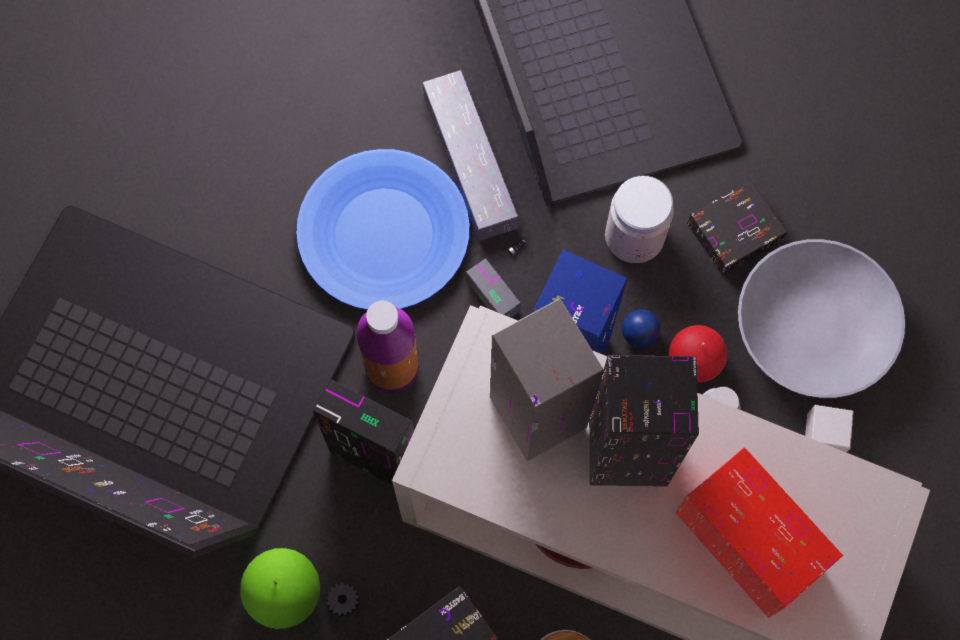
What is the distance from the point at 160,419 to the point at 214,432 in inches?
2.35

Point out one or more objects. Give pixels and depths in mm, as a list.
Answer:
- plate (383,229): 1664 mm
- box (362,431): 1414 mm

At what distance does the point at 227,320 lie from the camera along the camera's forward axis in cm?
162.3

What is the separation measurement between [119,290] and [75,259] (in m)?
0.062

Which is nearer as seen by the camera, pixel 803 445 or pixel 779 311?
pixel 803 445

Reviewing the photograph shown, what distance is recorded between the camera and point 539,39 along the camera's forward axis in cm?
172.7

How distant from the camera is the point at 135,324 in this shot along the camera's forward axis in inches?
63.84

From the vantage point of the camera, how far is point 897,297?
1.600m

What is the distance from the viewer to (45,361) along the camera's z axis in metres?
1.607

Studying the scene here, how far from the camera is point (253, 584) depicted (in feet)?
4.858

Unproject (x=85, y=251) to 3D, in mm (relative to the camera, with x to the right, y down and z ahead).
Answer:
(-433, -75, 1647)

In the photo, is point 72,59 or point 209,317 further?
point 72,59

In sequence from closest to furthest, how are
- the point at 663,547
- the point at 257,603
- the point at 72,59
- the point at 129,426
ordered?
the point at 663,547 → the point at 257,603 → the point at 129,426 → the point at 72,59

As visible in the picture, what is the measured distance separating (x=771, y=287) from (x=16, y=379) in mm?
819

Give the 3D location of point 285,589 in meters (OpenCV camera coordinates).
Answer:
(-0.191, 0.265, 1.475)

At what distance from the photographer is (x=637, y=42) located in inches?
68.01

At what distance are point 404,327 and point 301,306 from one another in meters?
0.191

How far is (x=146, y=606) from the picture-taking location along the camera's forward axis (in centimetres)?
154.1
